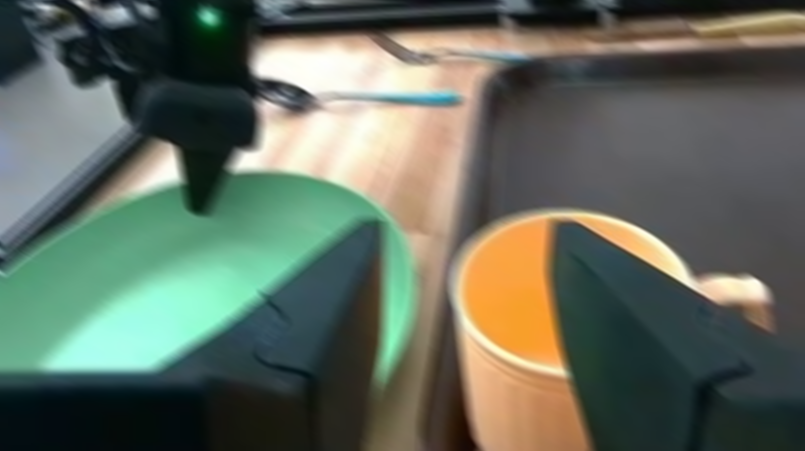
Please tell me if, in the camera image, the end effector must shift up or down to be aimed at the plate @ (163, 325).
down
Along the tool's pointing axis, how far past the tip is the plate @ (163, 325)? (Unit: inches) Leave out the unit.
8.4
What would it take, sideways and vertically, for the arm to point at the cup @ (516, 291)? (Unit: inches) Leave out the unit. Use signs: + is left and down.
(-1.2, 3.8)
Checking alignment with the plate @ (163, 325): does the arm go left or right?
left
